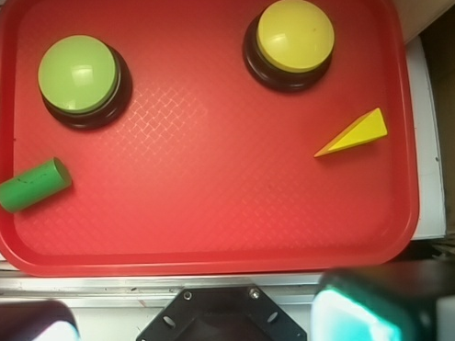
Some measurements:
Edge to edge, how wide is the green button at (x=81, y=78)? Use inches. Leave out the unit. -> 3.0
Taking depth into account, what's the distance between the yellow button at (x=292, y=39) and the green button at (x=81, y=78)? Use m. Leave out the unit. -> 0.190
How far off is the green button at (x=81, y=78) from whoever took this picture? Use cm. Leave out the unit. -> 26.3
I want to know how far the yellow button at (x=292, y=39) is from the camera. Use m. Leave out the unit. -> 0.261
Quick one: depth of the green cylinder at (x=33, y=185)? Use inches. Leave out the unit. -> 10.3
